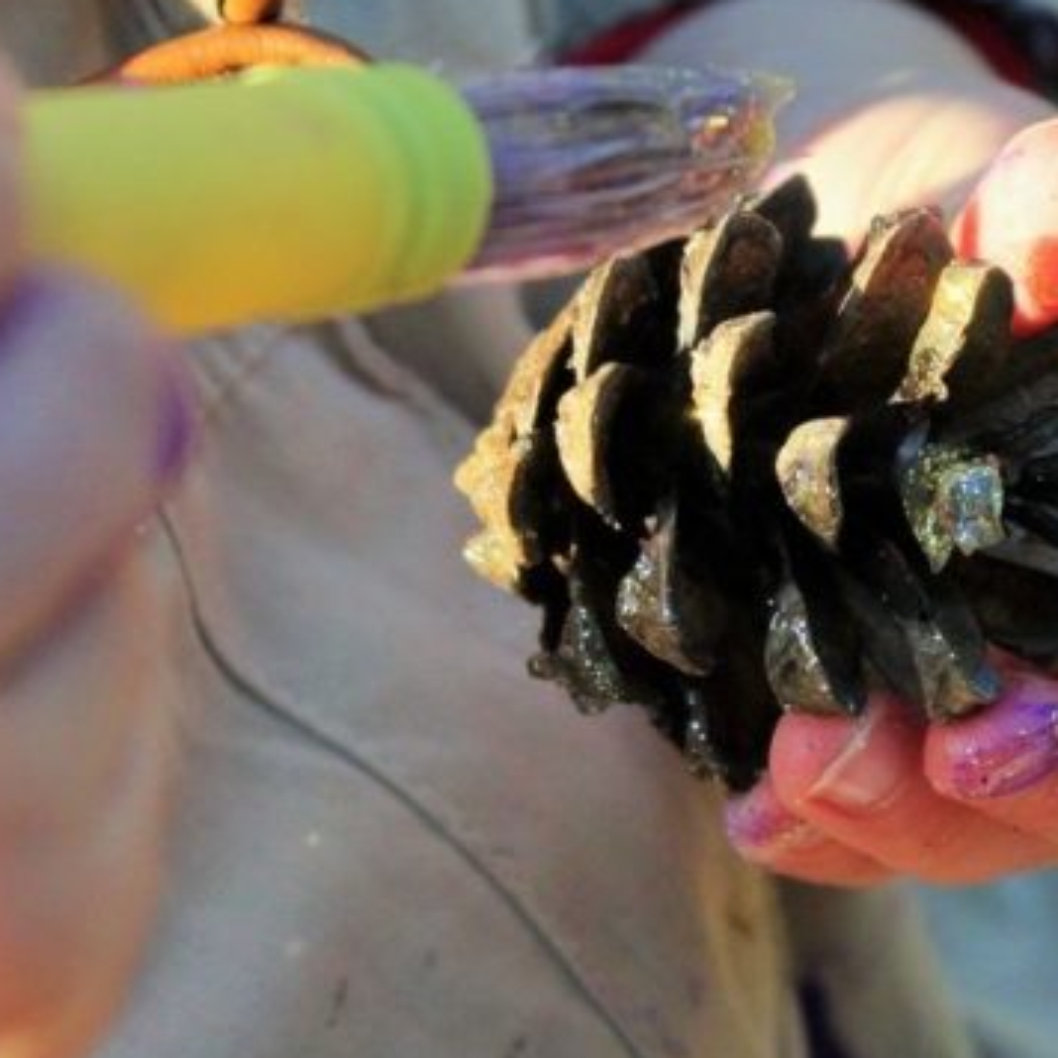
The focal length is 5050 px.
The camera is separated from the paintbrush near (x=375, y=179) by 38.5 cm.
distance from the paintbrush near (x=375, y=179) to the spot at (x=910, y=114) is roughly 13.4 cm
In camera coordinates, the spot at (x=239, y=441) has a depth of 47.7 cm.
The distance between the lens and the spot at (x=265, y=919) is 46.1 cm.
For the spot at (x=910, y=114) versus the spot at (x=964, y=349), closer to the camera is the spot at (x=964, y=349).
